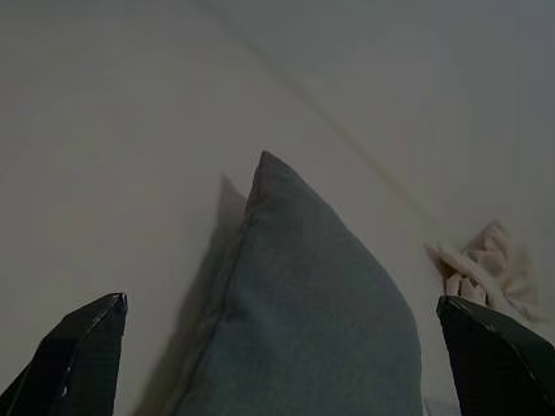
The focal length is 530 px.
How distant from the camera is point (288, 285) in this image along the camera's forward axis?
0.398 metres

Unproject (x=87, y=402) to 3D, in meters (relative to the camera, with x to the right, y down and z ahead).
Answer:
(-0.031, 0.031, 0.082)

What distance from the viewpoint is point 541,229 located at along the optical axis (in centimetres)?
98.8

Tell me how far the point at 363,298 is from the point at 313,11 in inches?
23.44

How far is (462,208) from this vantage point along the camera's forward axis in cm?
100.4

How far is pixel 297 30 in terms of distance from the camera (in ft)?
3.014

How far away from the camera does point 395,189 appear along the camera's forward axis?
3.239ft

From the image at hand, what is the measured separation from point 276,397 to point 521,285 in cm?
83.0

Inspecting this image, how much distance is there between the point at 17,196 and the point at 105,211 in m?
0.075

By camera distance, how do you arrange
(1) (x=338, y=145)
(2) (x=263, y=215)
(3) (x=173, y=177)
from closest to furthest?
(2) (x=263, y=215) → (3) (x=173, y=177) → (1) (x=338, y=145)

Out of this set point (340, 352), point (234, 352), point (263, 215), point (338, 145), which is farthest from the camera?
point (338, 145)

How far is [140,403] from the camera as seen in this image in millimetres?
363

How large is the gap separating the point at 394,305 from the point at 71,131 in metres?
0.353

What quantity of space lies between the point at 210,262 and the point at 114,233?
9.8cm

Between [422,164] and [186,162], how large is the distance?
531mm

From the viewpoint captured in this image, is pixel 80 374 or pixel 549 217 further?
pixel 549 217

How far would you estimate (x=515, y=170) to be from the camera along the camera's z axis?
950mm

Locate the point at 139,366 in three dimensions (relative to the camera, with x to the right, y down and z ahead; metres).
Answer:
(-0.102, 0.118, 0.381)

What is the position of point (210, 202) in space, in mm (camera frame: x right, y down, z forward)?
(-73, -6, 570)

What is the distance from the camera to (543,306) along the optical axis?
3.456 ft

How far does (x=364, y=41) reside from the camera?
0.906 meters

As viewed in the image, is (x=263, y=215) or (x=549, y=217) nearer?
(x=263, y=215)
